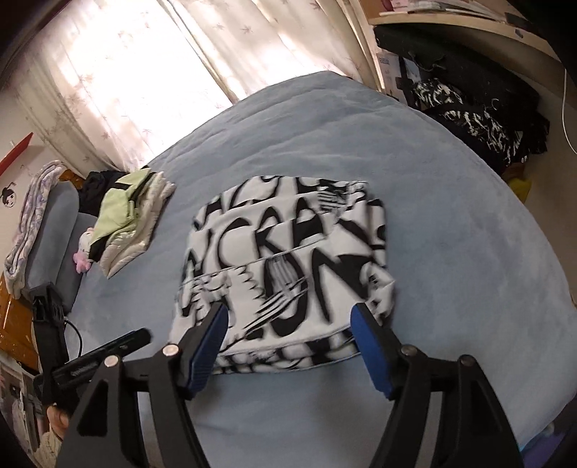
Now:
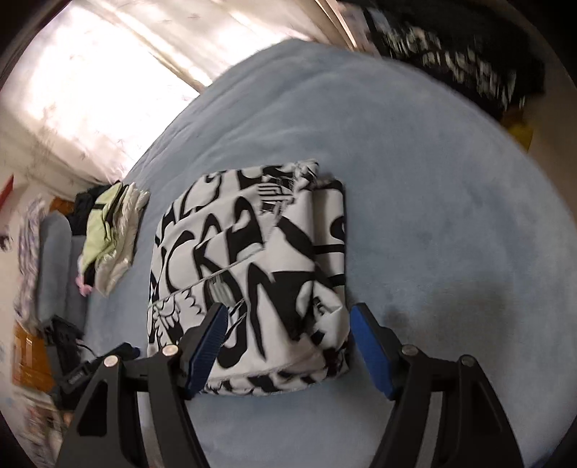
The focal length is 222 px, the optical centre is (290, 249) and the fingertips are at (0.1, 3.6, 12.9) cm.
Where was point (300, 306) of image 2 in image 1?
[363, 279]
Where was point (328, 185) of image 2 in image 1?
[371, 203]
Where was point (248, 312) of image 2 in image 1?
[310, 287]
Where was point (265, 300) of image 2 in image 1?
[330, 276]
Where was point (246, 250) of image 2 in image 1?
[309, 238]
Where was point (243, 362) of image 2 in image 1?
[302, 329]
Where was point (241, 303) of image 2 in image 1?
[303, 279]
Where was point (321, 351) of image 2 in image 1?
[378, 314]
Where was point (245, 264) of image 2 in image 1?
[309, 249]
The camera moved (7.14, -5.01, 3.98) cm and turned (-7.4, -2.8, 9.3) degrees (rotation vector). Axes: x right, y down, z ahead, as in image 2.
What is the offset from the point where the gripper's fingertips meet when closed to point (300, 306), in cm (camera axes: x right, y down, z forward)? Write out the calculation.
Same point in image 1: (363, 279)
Lens distortion: small
Corrected for the turn = (363, 279) rotated by (7.4, 2.8, -9.3) degrees = (376, 237)
Parallax in x = 376 - 300 = 76 px
Pixels from centre = 376 - 290 = 86 px
Depth = (focal length * move right - pixels from centre * move ahead) / parallax = (222 * 7.14 - 86 * 3.98) / 76 = (1585.08 - 342.28) / 76 = 1242.8 / 76 = 16.4 cm
Right of the camera = (x - centre x) * depth / focal length = (300 - 290) * 16.4 / 222 = 0.7 cm
Down from the camera = (y - centre y) * depth / focal length = (306 - 249) * 16.4 / 222 = 4.2 cm
From the fingertips = (right, down, depth) - fingertips = (0.7, 4.2, 16.4) - (0.1, 3.6, 12.9) = (0.6, 0.6, 3.5) cm
Would closing now pinch that exact spot? no
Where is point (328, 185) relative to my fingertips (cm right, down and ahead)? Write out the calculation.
Same point in image 1: (371, 203)
Lens distortion: too large to triangulate
Estimated depth ~ 22.1 cm
Right of the camera ~ 3.9 cm
Down from the camera ~ -6.6 cm
From the fingertips = (right, down, depth) - fingertips = (3.9, -6.6, 22.1) - (0.1, 3.6, 12.9) = (3.8, -10.2, 9.2) cm
Would closing now pinch that exact spot? no
